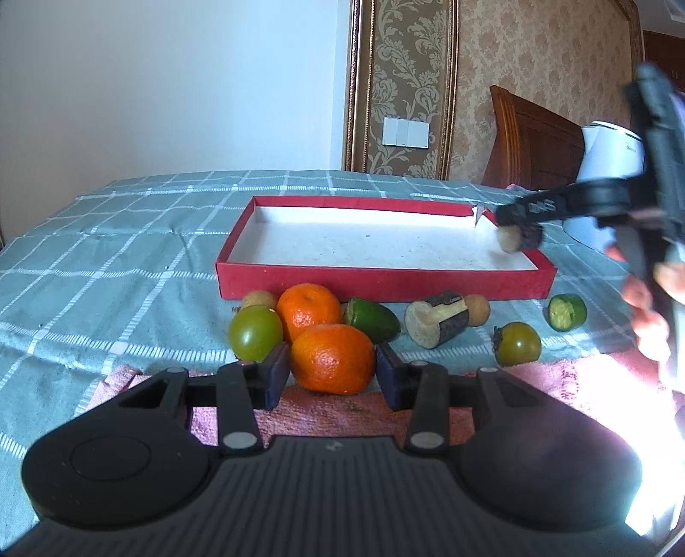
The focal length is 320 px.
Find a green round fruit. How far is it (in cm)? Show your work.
Location: (255, 329)
Edges: (233, 352), (275, 311)
Size in the image = √((275 - 233)² + (352 - 311)²) = 59 px
Real size ≈ 3.5 cm
Depth = focal length · real size / size in the image = 320 · 3.5 / 59 = 19.0 cm
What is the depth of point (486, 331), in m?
0.23
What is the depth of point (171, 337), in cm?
20.3
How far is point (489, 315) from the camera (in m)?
0.23
